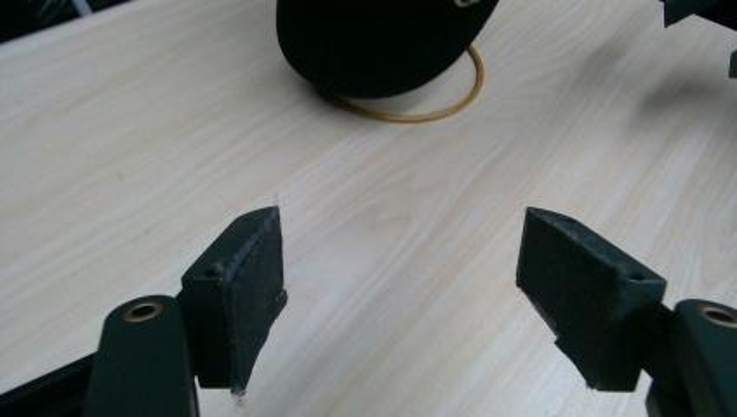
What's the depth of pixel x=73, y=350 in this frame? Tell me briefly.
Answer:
Roughly 195 mm.
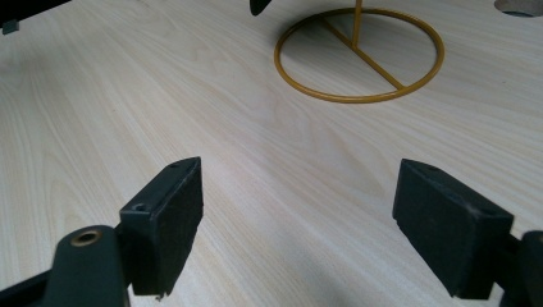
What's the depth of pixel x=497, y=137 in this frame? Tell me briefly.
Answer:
Roughly 194 mm.
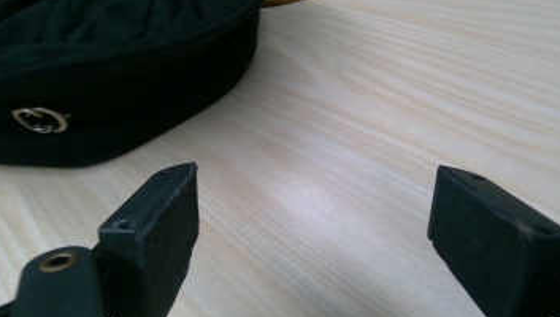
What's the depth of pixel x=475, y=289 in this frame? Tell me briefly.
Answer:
Roughly 78 mm.
